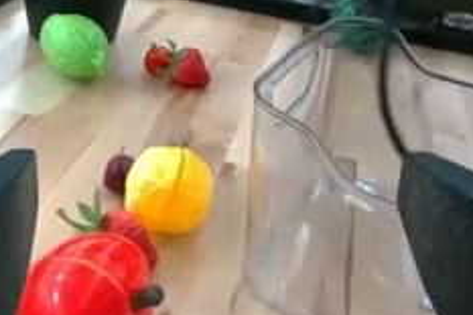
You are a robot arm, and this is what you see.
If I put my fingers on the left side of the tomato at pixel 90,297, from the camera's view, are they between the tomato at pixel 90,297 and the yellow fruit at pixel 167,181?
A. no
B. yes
A
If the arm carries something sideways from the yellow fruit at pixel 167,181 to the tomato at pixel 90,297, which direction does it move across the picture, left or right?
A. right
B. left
B
